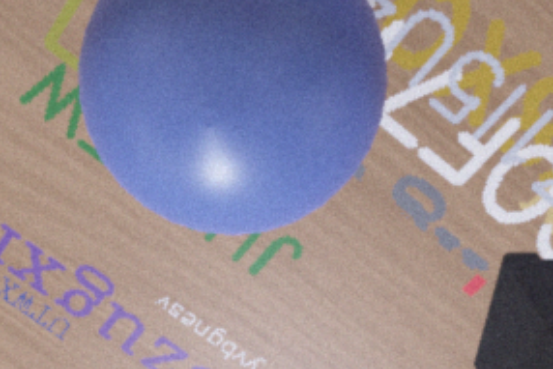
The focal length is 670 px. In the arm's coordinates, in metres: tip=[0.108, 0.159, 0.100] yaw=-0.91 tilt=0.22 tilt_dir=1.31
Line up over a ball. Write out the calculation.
Ball: pixel (232, 76)
Spot straight below the gripper: (247, 229)
Error right in the picture ≈ -0.002 m
Error up in the picture ≈ 0.033 m
Picture right, in the arm's axes = (cos(yaw), sin(yaw)) = (cos(-0.91), sin(-0.91)) = (0.614, -0.790)
Picture up, in the arm's axes = (-sin(yaw), cos(yaw)) = (0.790, 0.614)
Move = error right × picture right + error up × picture up = -0.002 × (0.614, -0.790) + 0.033 × (0.790, 0.614) = (0.025, 0.022) m
Target = tip + move = (0.108, 0.159) + (0.025, 0.022) = (0.133, 0.181) m
Length of the move = √(0.025² + 0.022²) = 0.033 m
Lined up before moving (within 0.02 m)? 0.033 ≥ 0.02, so no
